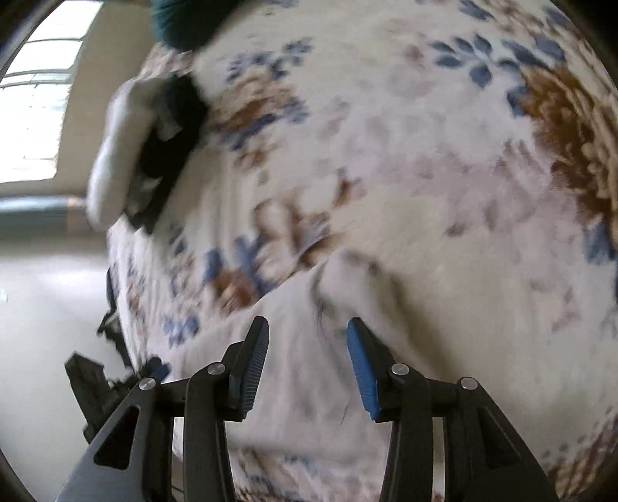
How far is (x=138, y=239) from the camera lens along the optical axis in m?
0.512

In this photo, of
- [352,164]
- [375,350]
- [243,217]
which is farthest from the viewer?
[243,217]

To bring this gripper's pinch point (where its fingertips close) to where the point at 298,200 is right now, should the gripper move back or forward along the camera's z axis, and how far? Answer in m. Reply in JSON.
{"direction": "forward", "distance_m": 0.096}

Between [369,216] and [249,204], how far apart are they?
0.143 metres

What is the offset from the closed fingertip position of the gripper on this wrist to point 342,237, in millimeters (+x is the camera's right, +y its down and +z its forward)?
(31, -54, 69)

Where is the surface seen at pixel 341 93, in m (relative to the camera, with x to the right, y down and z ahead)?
(0.035, -0.158, 0.186)

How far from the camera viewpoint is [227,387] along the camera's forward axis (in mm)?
73

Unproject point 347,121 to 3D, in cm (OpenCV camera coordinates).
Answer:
(3.9, -12.4, 18.7)

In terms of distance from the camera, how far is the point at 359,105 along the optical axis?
0.178 meters

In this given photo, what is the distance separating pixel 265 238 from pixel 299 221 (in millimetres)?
47

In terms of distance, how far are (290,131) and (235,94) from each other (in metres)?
0.142

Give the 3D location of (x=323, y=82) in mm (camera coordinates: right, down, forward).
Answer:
(19, -181, 195)

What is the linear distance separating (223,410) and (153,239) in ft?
1.610

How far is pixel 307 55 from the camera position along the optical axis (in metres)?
0.200

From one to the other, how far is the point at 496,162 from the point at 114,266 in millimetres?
1044

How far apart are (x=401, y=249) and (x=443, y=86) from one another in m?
0.144

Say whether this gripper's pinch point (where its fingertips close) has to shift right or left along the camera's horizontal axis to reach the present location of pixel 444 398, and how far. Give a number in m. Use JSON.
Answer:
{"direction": "right", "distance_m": 0.047}

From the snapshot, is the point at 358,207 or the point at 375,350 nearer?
the point at 375,350

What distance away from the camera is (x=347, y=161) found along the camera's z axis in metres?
0.192

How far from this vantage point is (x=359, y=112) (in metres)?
0.179

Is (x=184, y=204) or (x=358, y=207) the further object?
(x=184, y=204)

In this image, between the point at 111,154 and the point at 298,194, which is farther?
the point at 111,154

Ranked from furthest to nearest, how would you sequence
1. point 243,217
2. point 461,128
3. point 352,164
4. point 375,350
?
point 243,217, point 352,164, point 461,128, point 375,350

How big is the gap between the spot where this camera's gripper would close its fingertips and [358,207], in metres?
0.108

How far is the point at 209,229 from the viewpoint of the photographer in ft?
1.031

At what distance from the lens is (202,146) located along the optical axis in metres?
0.322

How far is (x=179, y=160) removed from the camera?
0.356 metres
